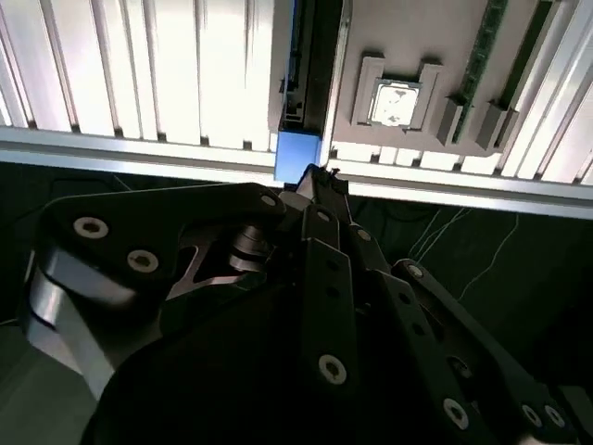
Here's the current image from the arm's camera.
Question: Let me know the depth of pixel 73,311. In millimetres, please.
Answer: 70 mm

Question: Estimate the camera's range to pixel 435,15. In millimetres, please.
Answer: 271 mm

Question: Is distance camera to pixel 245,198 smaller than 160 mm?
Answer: yes

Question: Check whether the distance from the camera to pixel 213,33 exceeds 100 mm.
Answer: yes

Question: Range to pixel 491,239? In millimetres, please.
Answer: 1406 mm

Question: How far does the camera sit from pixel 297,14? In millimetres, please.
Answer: 145 mm

